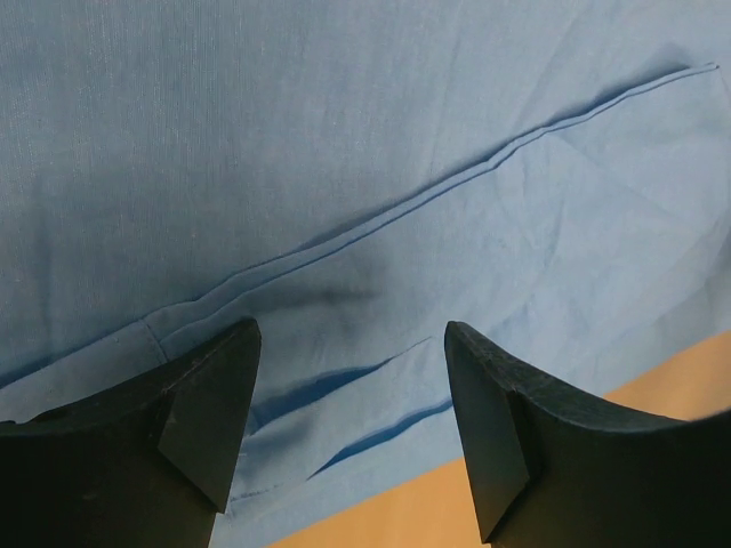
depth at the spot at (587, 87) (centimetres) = 18
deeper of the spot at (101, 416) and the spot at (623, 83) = spot at (623, 83)
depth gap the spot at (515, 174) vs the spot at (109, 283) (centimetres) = 6
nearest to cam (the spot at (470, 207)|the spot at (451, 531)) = spot at (470, 207)
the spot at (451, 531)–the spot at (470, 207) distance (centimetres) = 23
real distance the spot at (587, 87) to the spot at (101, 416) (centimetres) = 20
